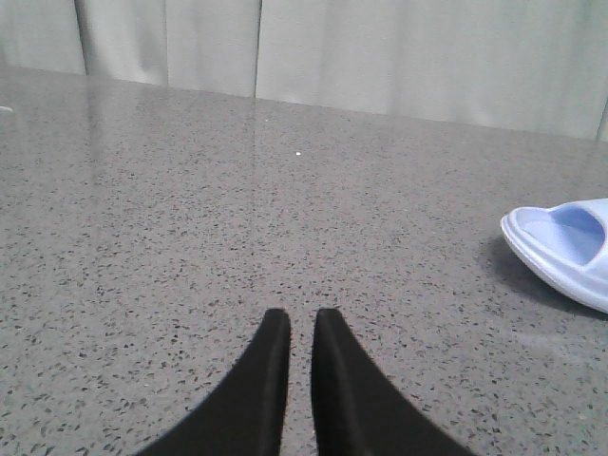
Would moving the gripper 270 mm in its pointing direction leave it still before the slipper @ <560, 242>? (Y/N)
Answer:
N
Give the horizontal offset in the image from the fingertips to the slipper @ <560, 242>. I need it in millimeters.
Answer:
Estimate: 163 mm right.
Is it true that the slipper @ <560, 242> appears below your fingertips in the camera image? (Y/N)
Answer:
N.
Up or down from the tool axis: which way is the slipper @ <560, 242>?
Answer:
Shift down.
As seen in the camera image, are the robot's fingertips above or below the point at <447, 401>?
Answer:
In the camera image, the robot's fingertips are above the point at <447, 401>.
